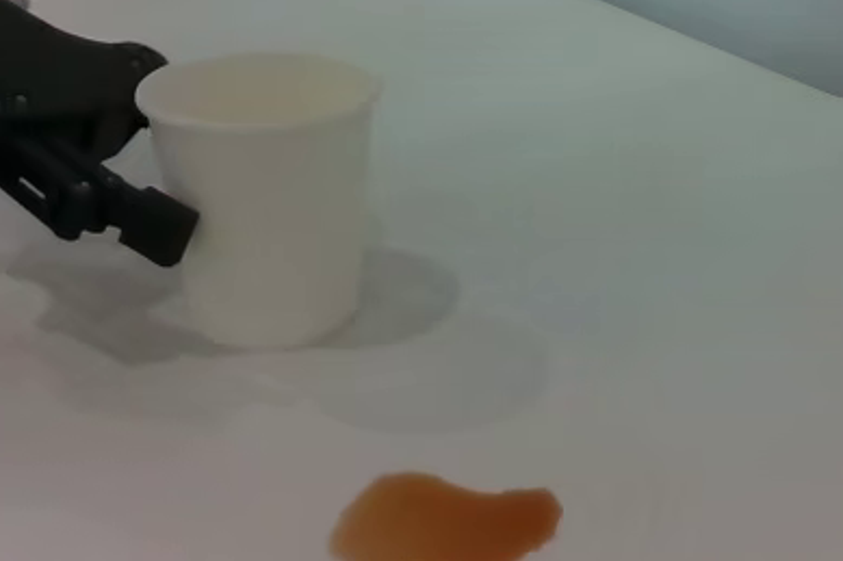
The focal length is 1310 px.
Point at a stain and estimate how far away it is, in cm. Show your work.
Pixel: (445, 527)
Opposite edges: (332, 531), (555, 531)
Size in pixels = 555 - 332 = 223 px
True size ≈ 5.8 cm
Depth = focal length × true size / size in pixels = 1310 × 5.8 / 223 = 34.1 cm
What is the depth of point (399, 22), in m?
0.763
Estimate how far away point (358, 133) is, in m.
0.415
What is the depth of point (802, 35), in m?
0.692
